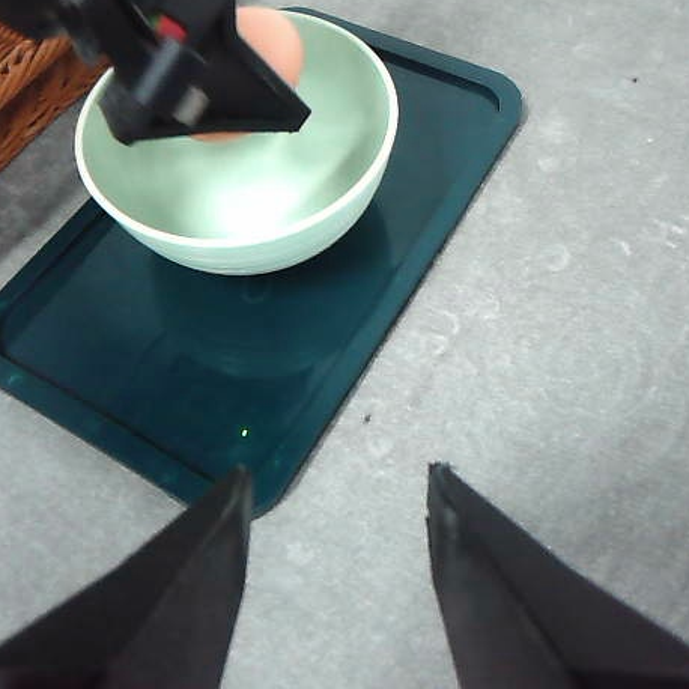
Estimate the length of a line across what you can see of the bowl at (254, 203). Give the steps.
Real size: about 12.5 cm
Edges: (97, 202), (396, 104)
Size in pixels = sqrt((396 - 97)^2 + (202 - 104)^2) = 315 px
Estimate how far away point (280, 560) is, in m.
0.256
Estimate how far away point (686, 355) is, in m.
0.288
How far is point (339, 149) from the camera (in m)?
0.319
